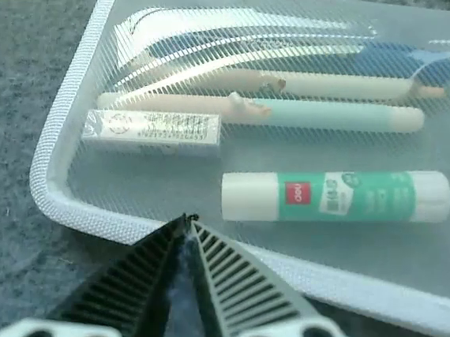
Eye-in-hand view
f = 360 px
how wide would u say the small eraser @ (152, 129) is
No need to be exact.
2 centimeters.
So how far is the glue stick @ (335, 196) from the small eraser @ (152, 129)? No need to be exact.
8 centimeters.
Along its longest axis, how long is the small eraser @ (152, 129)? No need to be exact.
6 centimeters.
